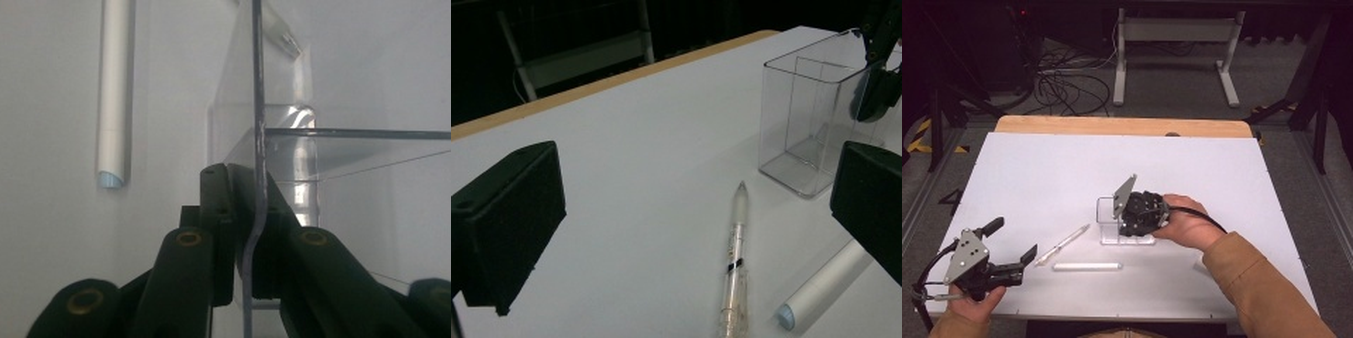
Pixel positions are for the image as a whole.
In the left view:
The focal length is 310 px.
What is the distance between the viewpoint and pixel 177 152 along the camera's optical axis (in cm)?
16.3

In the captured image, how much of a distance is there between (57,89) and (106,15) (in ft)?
0.159

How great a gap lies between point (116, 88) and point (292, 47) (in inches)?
4.01

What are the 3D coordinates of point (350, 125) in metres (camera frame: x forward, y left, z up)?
(0.180, -0.070, 0.024)

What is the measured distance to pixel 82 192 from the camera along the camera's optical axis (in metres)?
0.153

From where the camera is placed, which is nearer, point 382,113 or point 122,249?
point 122,249

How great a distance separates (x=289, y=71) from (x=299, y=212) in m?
0.079

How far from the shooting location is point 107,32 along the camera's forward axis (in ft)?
0.516

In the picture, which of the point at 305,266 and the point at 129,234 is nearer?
the point at 305,266

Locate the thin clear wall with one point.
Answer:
[258,90]

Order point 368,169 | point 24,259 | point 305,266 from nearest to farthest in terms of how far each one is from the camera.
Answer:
point 305,266 < point 24,259 < point 368,169

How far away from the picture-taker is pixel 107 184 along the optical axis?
0.479ft

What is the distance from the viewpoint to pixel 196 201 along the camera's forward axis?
161 mm

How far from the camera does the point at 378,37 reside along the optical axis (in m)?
0.189

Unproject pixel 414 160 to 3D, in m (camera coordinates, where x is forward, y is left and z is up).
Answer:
(0.184, -0.107, 0.004)

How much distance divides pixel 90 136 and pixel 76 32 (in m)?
0.058

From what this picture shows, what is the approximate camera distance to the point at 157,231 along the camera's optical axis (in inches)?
6.18

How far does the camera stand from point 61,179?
0.152m
